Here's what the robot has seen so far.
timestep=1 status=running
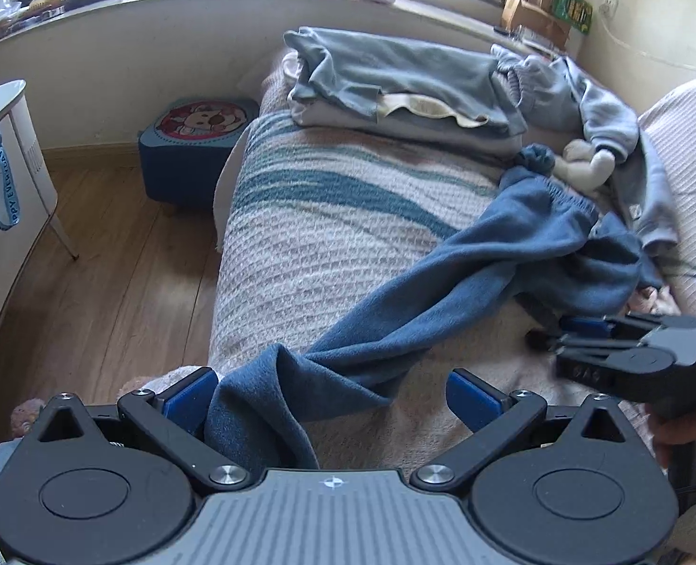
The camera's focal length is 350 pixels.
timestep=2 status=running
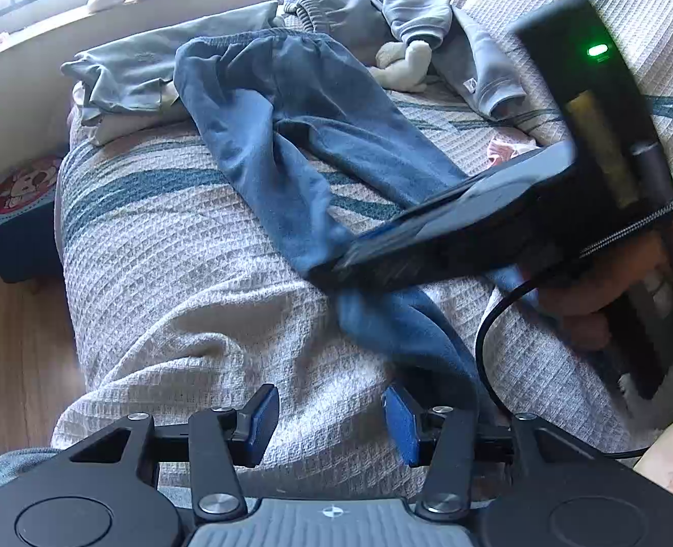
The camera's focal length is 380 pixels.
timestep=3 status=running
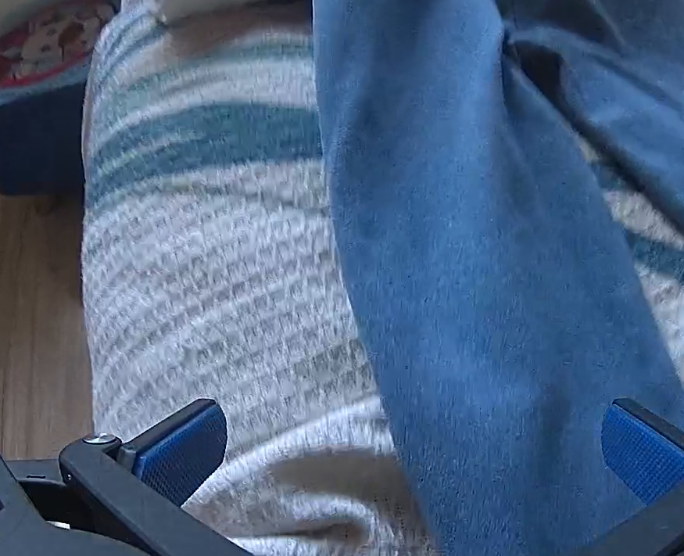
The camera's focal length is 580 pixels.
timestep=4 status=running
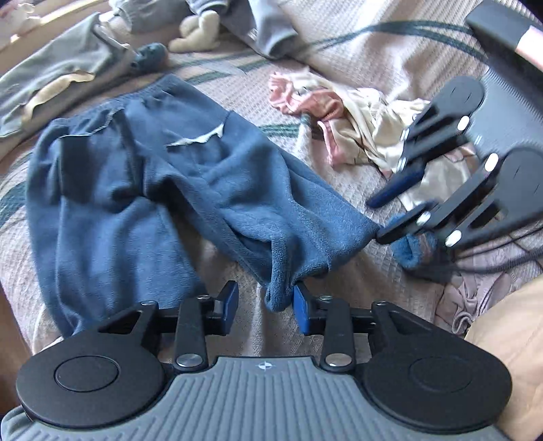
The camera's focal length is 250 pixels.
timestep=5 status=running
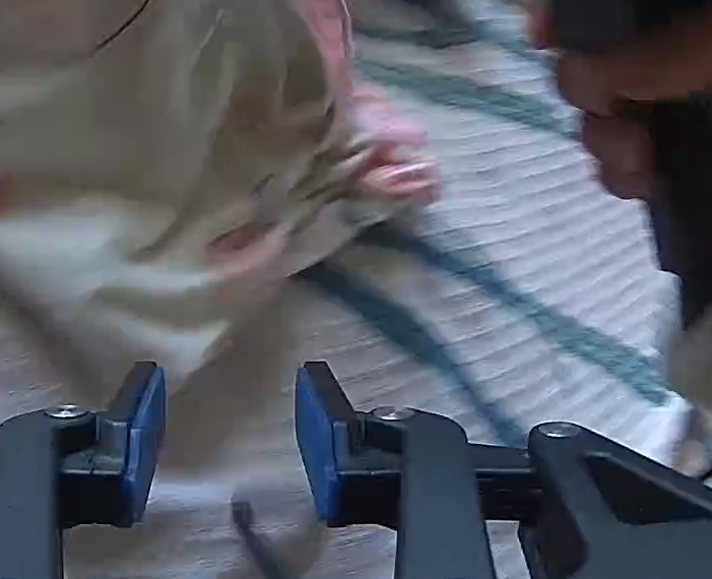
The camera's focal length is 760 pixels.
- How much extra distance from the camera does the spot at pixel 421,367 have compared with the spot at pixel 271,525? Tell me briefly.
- Around 7.2 centimetres, I think.
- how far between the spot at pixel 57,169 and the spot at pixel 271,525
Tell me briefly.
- Straight line: 13.4 centimetres.
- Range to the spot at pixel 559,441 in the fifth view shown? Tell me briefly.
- Maybe 9.9 centimetres.
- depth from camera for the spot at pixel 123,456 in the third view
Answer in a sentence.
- The depth is 10.5 centimetres.
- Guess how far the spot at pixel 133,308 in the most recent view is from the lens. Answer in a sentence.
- The spot at pixel 133,308 in the most recent view sits about 22.6 centimetres away.
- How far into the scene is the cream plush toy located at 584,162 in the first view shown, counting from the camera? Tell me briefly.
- Maybe 43.4 centimetres.
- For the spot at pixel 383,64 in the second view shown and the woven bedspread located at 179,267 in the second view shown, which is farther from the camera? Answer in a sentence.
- The spot at pixel 383,64 in the second view shown lies farther out.
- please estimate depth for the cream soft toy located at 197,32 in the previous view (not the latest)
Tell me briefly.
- Close to 35.7 centimetres.
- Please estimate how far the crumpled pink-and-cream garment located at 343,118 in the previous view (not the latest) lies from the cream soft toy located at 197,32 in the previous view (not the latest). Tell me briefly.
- ~32.3 centimetres
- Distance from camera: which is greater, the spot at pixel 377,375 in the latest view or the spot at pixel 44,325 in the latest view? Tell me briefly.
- the spot at pixel 377,375 in the latest view
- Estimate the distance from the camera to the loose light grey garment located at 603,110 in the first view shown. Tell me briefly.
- Looks like 44.4 centimetres.
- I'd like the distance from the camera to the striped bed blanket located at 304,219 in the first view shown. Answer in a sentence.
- I'd estimate 28.2 centimetres.
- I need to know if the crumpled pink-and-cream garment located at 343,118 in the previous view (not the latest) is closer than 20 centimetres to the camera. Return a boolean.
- false
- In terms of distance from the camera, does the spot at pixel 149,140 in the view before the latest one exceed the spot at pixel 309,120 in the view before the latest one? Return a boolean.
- false
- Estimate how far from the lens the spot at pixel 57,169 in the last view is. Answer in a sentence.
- The camera is 22.6 centimetres from the spot at pixel 57,169 in the last view.
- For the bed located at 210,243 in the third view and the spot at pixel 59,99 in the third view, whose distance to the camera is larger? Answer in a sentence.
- It would be the spot at pixel 59,99 in the third view.
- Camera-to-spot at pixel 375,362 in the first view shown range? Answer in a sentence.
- The spot at pixel 375,362 in the first view shown sits about 18.1 centimetres away.
